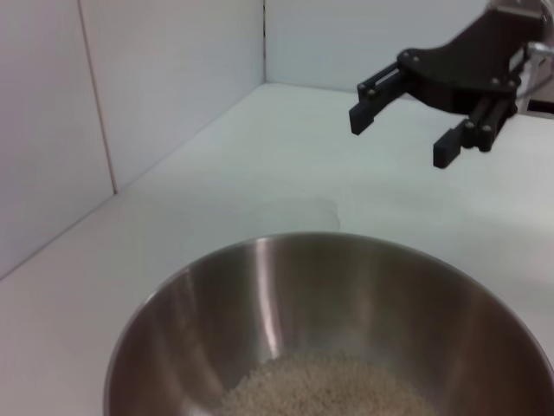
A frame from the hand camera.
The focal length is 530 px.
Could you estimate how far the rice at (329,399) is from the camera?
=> 348 mm.
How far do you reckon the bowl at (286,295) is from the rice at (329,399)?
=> 73 mm.
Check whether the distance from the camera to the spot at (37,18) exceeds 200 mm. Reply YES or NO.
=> YES.
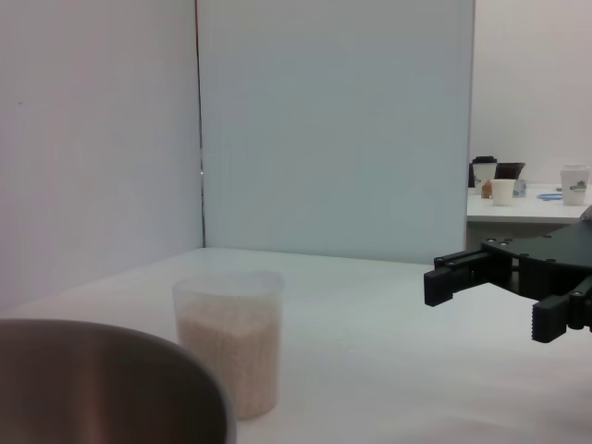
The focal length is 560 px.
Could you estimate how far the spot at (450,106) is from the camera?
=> 723 mm.
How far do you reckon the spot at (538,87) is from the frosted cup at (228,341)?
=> 1869 mm.
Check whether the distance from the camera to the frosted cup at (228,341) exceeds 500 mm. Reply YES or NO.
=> NO.
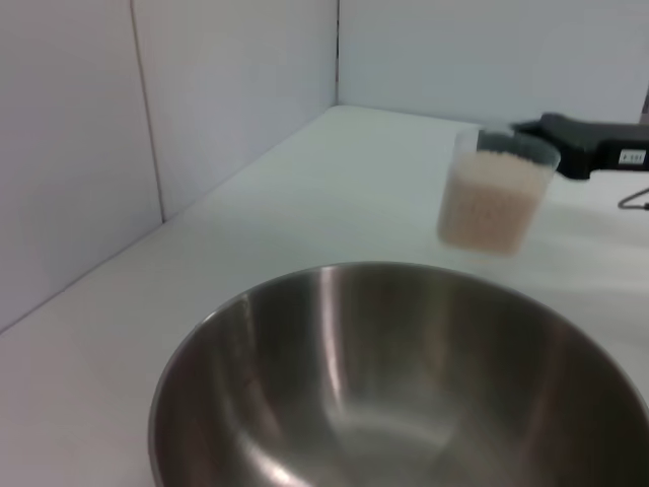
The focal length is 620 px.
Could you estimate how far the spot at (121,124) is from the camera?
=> 515 mm.
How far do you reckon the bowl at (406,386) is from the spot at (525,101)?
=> 535 mm.
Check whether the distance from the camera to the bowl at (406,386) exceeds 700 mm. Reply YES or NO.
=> NO.
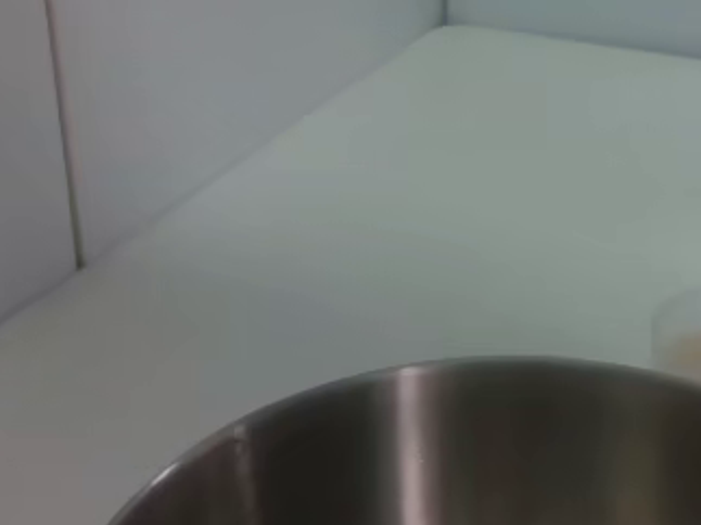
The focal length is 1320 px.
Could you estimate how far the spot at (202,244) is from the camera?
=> 642 mm.
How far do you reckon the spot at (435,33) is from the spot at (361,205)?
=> 264 mm.
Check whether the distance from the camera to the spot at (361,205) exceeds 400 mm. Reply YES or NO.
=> YES.
